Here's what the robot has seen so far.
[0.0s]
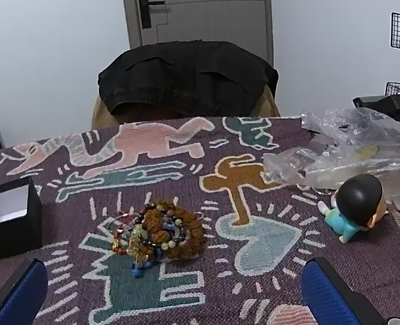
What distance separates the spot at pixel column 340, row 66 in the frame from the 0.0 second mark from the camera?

115 cm

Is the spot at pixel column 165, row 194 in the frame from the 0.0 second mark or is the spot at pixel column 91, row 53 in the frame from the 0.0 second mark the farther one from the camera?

the spot at pixel column 91, row 53 in the frame from the 0.0 second mark

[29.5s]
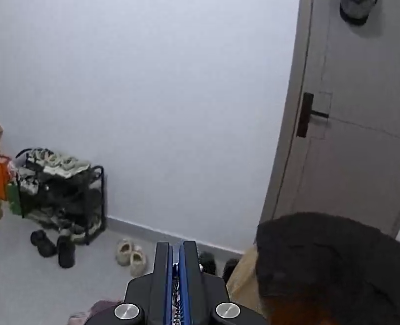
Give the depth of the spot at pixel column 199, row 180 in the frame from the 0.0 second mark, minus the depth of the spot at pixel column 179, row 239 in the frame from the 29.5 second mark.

-142 cm

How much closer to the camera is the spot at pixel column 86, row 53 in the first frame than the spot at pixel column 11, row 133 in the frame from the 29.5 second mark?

36 cm

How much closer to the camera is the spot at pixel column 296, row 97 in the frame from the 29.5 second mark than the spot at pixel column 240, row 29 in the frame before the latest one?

26 cm

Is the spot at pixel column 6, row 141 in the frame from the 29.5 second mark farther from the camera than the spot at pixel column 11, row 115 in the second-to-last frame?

yep

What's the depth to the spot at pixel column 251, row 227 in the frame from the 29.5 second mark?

180 cm

